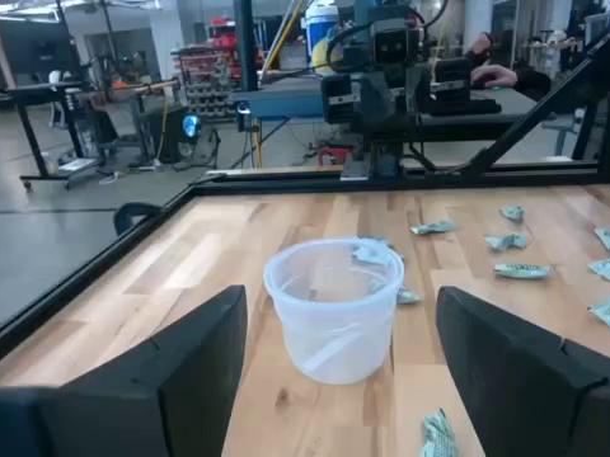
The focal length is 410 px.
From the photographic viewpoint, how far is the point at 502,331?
0.077 metres

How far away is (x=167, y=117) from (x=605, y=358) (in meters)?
3.384

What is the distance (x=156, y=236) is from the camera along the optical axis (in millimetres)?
485

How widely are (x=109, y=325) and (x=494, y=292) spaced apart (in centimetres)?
32.3

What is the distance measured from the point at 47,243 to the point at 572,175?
8.262 feet

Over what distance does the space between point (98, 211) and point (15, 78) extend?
131.2 centimetres

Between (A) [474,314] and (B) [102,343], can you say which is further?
(B) [102,343]

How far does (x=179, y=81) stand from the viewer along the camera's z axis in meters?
3.461

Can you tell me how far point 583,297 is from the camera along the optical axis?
0.315 m

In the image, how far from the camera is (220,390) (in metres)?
0.082

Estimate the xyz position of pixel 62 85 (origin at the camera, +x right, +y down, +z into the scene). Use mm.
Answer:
(-1783, -1052, 3018)

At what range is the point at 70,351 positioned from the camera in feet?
1.071

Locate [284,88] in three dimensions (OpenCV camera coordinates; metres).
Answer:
(-0.047, -0.316, 0.929)

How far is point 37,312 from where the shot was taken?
0.360 m

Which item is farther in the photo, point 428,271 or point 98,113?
point 98,113

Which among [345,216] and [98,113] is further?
[98,113]

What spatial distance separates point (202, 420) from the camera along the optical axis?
0.073 m

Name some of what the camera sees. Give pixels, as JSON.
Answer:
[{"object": "cup", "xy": [333, 305]}]
